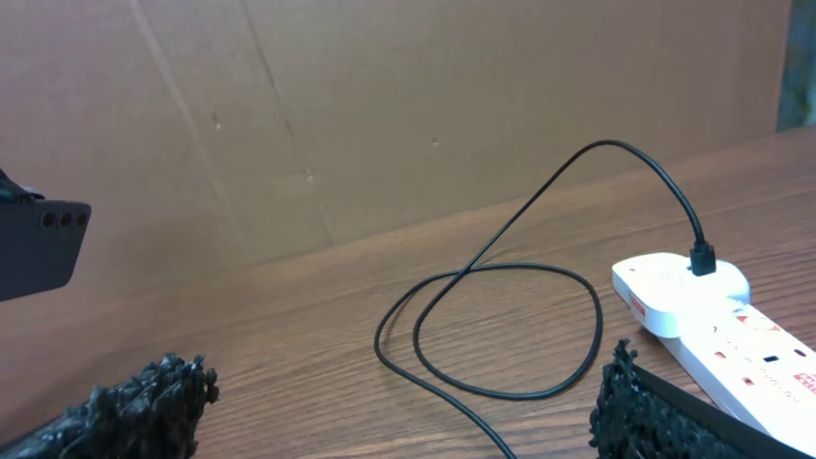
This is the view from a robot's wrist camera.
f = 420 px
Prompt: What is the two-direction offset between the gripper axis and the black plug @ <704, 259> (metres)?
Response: Right 0.227 metres, then down 0.081 metres

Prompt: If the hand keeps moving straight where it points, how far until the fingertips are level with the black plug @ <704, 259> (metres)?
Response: ~0.205 metres

